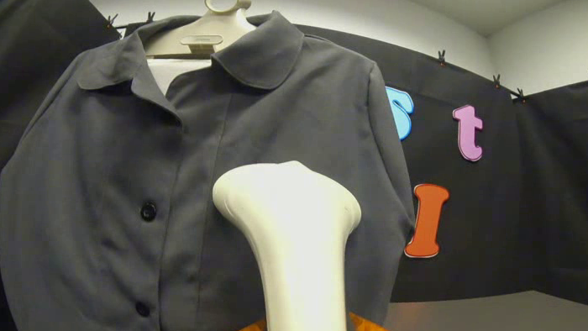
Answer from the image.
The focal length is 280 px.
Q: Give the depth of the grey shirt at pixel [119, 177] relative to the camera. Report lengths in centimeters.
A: Roughly 22.3 cm.
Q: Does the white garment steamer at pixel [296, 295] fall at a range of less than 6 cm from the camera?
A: No.
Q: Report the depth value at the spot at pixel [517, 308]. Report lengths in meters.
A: Roughly 0.359 m.
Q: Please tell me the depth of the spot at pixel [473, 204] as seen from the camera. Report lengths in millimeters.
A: Roughly 1076 mm.
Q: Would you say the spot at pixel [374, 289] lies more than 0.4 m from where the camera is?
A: No.
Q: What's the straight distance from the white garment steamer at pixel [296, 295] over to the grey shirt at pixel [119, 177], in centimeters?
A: Roughly 21.1 cm.
